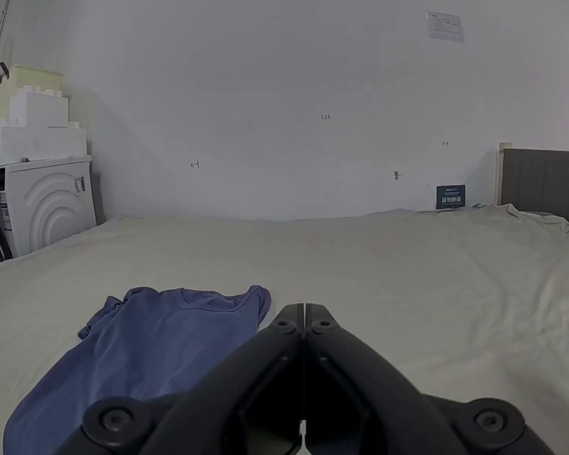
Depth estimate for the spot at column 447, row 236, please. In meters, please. 0.819m.
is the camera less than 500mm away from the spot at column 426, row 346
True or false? True.
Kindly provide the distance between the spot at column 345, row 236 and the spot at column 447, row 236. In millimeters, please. 354mm.
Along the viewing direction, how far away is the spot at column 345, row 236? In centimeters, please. 93.9cm.
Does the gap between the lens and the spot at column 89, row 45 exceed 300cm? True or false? False.
